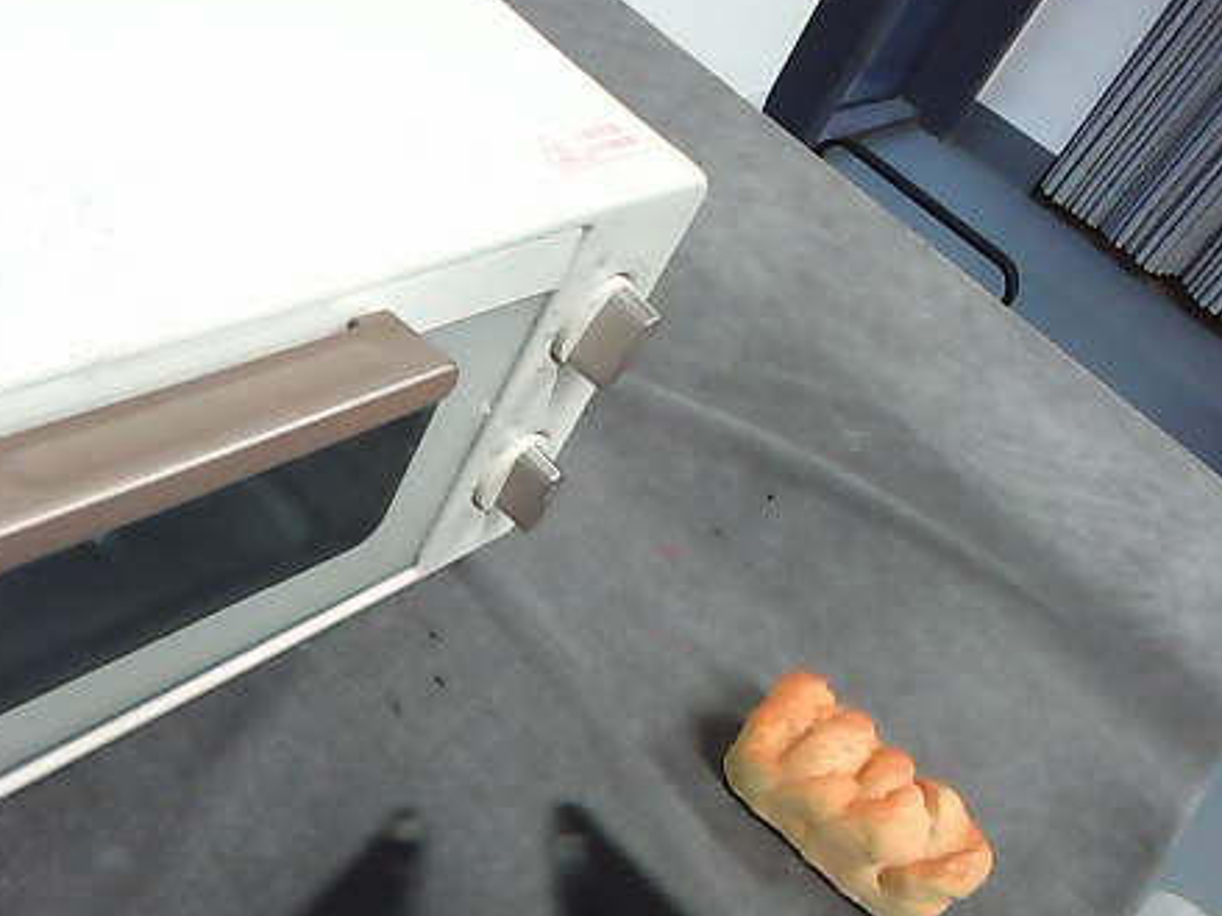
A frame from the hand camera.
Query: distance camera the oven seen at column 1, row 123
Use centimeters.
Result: 29.2
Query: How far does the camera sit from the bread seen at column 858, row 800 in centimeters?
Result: 48.1
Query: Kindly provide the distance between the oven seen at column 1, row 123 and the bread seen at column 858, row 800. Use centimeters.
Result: 37.1
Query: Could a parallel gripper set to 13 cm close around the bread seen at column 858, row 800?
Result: Yes
